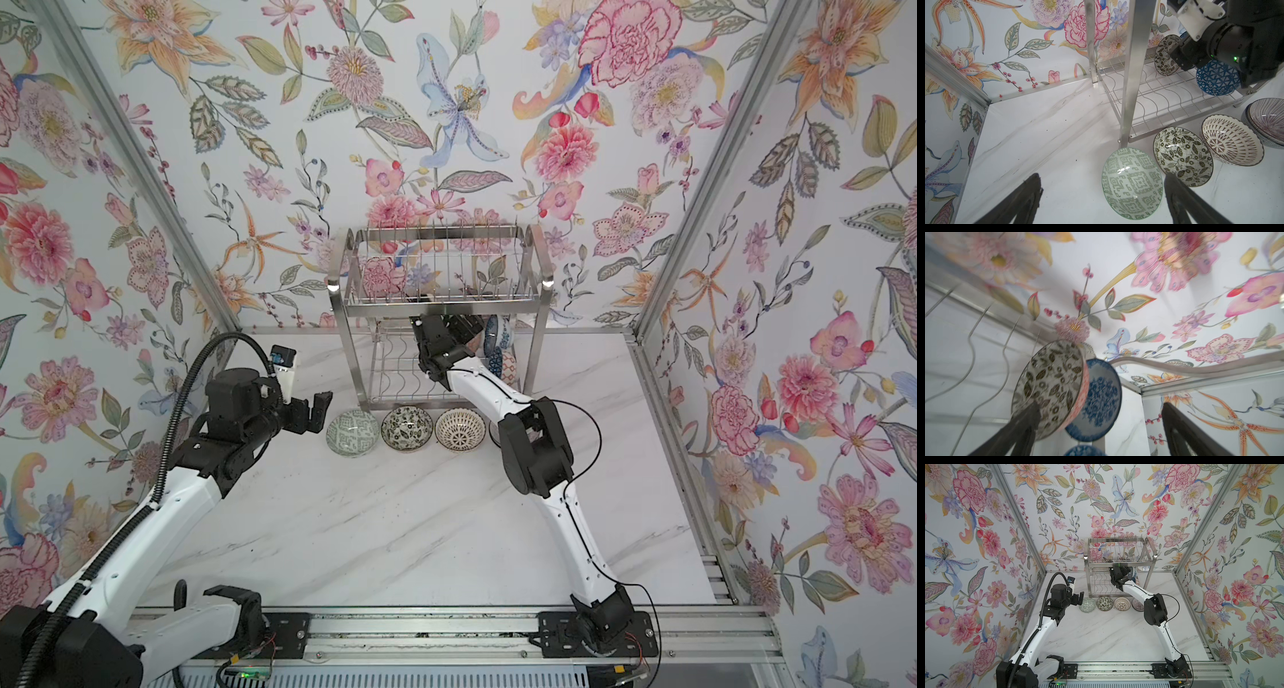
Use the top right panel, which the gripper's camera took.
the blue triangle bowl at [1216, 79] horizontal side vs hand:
Right
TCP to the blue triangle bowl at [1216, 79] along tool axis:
11.6in
